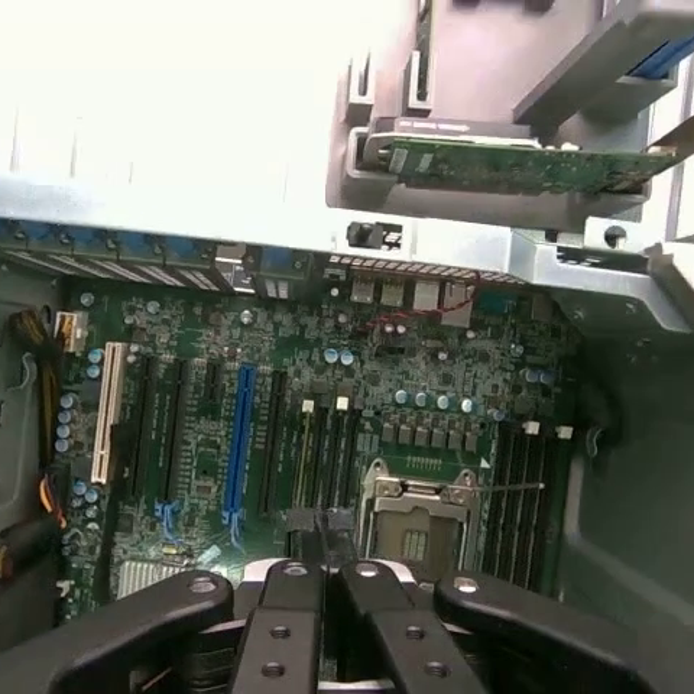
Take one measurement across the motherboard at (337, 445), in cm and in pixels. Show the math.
Actual size ~ 31.4 cm
Endpoints: (55, 449), (560, 443)
Size in pixels = sqrt((560 - 55)**2 + (449 - 443)**2) = 505 px
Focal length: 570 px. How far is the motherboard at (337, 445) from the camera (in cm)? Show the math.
Distance from the camera = focal length * actual size / size in pixels = 570 * 31.4 / 505 = 35.4 cm
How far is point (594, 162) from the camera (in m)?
0.299
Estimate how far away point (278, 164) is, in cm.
37.2
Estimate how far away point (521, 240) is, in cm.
21.2
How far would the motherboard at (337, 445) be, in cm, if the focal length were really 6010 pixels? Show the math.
Distance from the camera = focal length * actual size / size in pixels = 6010 * 31.4 / 505 = 373.7 cm
